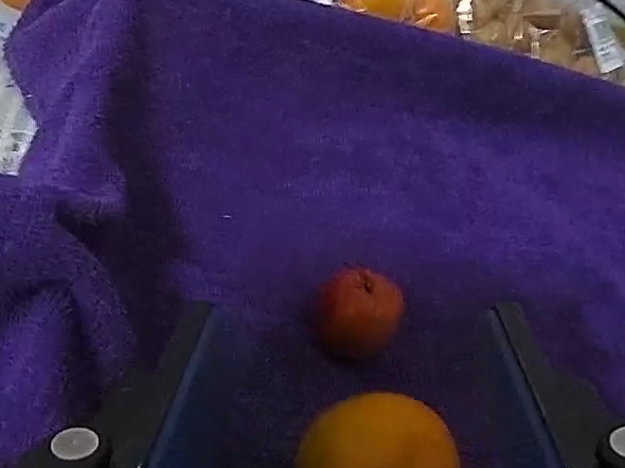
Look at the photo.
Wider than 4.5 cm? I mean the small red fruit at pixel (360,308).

nope

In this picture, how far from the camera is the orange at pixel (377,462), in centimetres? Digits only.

11.8

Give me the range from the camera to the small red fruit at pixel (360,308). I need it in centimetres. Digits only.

15.7

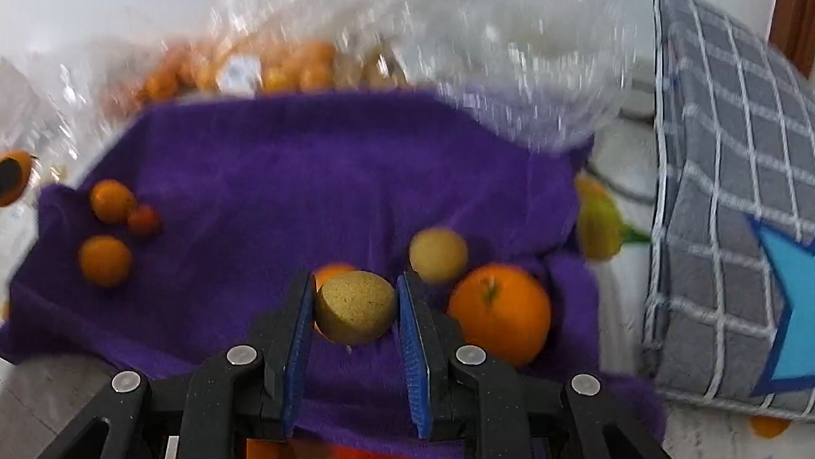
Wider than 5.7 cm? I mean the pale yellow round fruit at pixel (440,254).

nope

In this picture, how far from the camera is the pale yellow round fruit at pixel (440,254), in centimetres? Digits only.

16.3

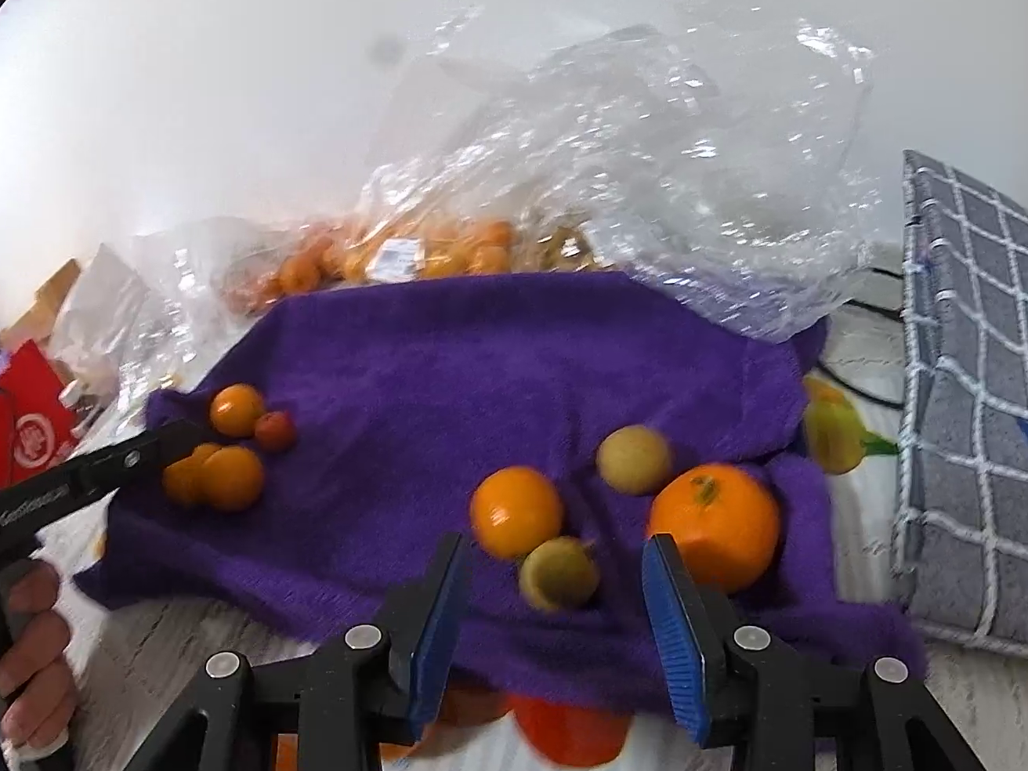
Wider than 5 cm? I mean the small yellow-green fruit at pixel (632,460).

nope

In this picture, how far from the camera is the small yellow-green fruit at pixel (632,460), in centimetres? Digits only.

17.2

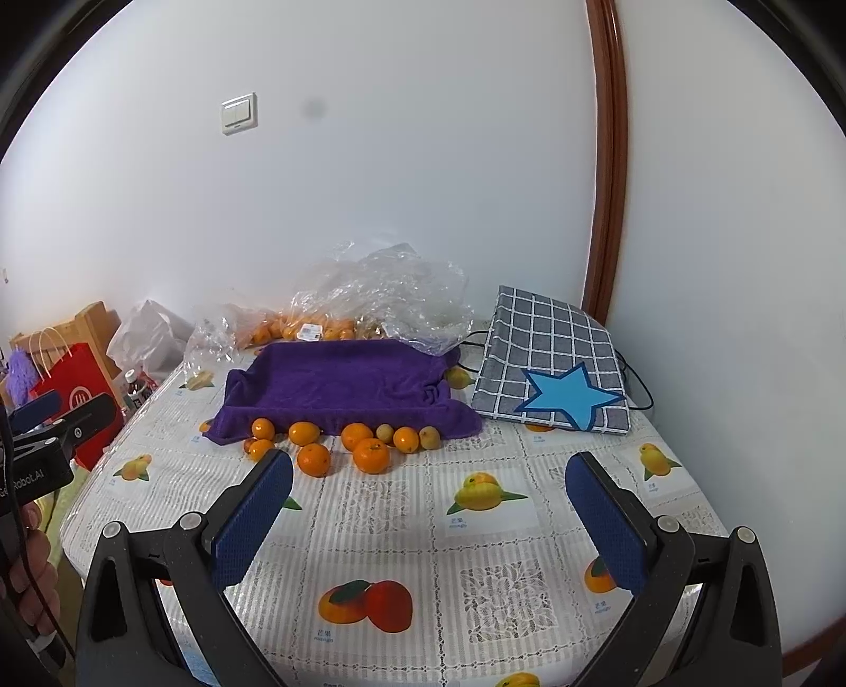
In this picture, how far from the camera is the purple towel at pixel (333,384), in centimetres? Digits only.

51.3

